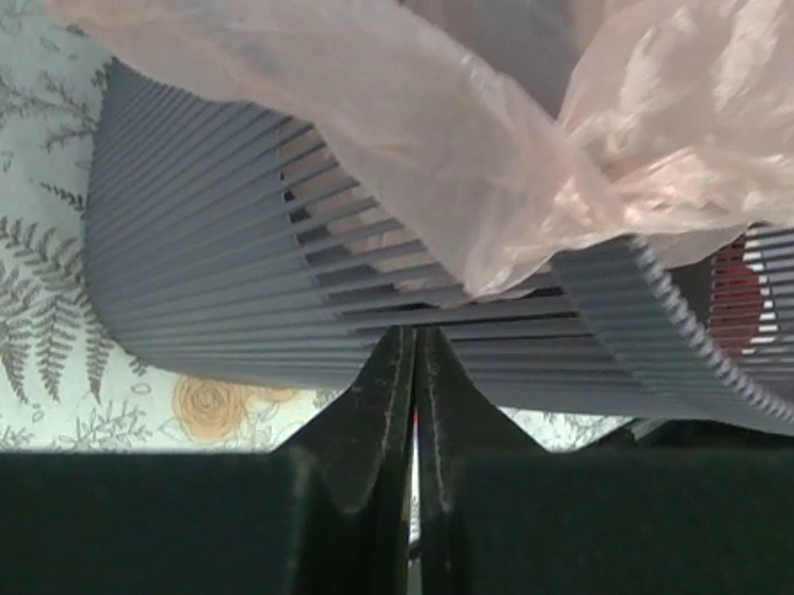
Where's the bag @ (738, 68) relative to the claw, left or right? Right.
